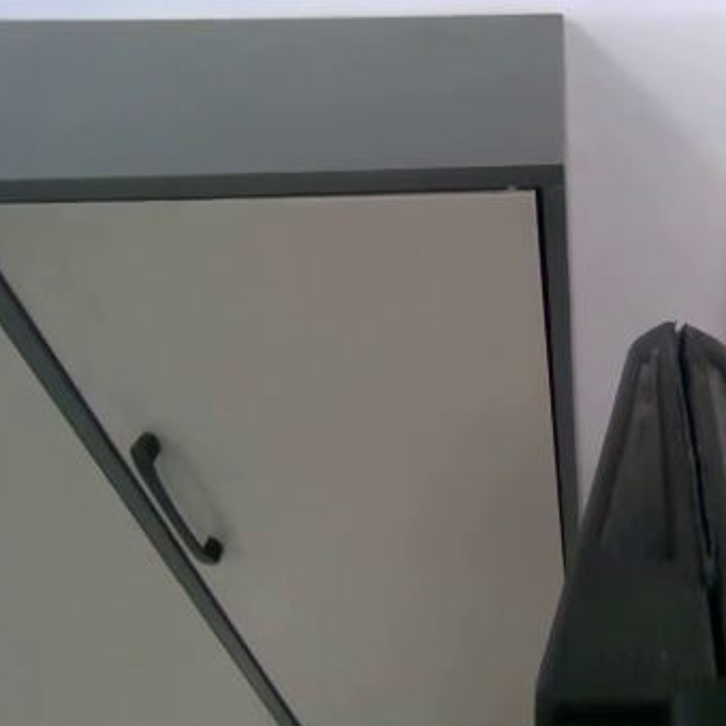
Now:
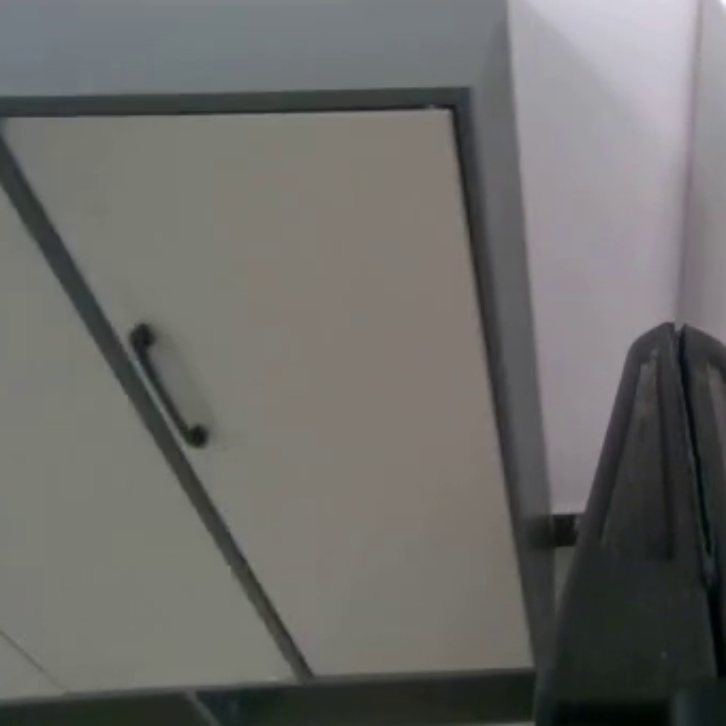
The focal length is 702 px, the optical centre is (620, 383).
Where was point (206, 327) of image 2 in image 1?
[222, 436]
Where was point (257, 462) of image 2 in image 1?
[279, 574]
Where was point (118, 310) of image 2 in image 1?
[117, 419]
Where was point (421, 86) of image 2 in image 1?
[504, 165]
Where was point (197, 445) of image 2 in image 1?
[211, 560]
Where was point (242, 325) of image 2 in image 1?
[266, 434]
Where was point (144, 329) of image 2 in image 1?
[149, 440]
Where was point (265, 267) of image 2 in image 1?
[297, 371]
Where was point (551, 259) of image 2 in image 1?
[600, 313]
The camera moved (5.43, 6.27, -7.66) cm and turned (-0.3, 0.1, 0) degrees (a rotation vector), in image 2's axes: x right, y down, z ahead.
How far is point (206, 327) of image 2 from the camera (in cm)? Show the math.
Same point in image 1: (222, 436)
Lens distortion: small
With the camera's turn undone = (222, 436) rotated by (0.3, -0.1, 0) degrees = (221, 432)
Disparity in y = 432 - 327 = 105 px
Pixels from centre = 432 - 383 = 49 px
Depth = (focal length · move down - pixels from centre · move ahead) / disparity = (702 · 6.27 - 49 · (-7.66)) / 105 = (4401.54 - (-375.34)) / 105 = 4776.88 / 105 = 45.5 cm
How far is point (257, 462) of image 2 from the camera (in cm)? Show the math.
Same point in image 1: (279, 574)
Lens distortion: small
With the camera's turn undone = (279, 574) rotated by (0.3, -0.1, 0) degrees = (278, 570)
Disparity in y = 570 - 462 = 108 px
Pixels from centre = 570 - 383 = 187 px
Depth = (focal length · move down - pixels from centre · move ahead) / disparity = (702 · 6.27 - 187 · (-7.66)) / 108 = (4401.54 - (-1432.42)) / 108 = 5833.96 / 108 = 54.0 cm
